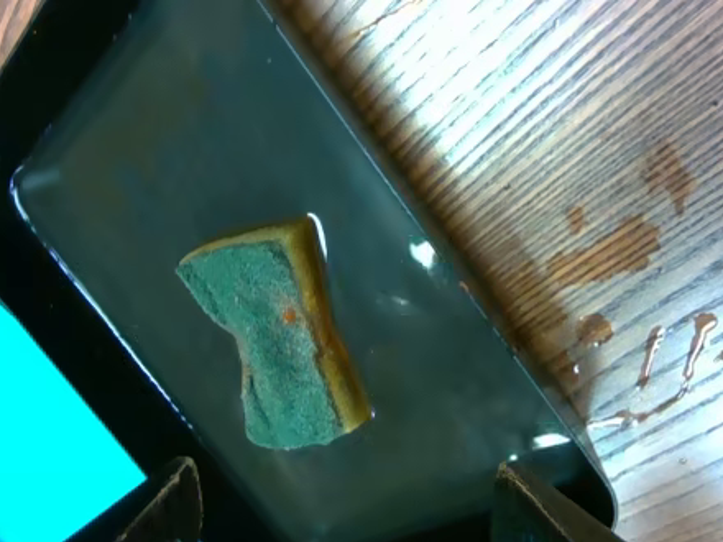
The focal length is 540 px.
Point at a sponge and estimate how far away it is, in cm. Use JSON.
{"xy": [252, 276], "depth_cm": 21.2}
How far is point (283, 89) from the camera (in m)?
0.205
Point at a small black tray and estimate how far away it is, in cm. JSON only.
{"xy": [163, 133], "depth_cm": 22.9}
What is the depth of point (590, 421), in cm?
21.4
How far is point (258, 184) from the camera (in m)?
0.222
